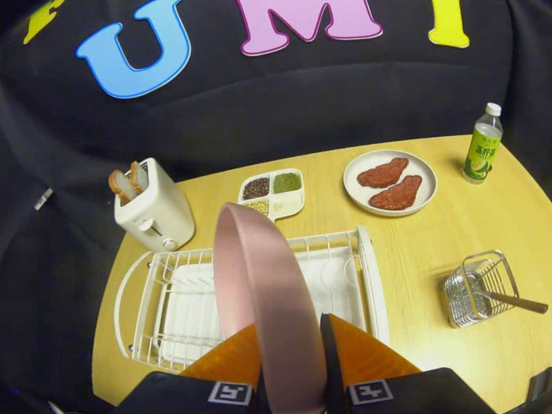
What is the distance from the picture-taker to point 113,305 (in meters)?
0.504

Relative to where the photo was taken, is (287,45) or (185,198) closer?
(287,45)

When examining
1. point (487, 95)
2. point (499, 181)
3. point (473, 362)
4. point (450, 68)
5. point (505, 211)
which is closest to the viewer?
point (473, 362)

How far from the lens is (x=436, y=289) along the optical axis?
331 millimetres

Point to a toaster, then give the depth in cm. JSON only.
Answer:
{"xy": [154, 212], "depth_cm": 47.0}

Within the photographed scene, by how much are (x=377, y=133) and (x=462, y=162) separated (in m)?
0.280

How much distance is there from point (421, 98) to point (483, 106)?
0.292 metres

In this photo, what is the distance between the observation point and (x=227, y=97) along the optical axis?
23.35 inches

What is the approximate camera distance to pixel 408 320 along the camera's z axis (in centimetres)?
31.2

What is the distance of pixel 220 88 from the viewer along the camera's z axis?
570 millimetres

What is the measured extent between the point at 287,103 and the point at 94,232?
90.4 centimetres

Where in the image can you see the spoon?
(516, 302)

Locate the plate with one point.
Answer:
(265, 300)

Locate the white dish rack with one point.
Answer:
(148, 300)

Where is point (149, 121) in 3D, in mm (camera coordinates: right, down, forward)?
(-370, -285, 627)

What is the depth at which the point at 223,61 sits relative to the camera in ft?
1.683

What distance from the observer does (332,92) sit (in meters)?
0.590

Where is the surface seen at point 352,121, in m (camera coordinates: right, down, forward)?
(0.211, -0.284, 0.659)

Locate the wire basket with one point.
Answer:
(477,288)

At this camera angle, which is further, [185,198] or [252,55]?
[185,198]

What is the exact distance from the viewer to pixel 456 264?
346 millimetres

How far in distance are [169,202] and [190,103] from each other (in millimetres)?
320
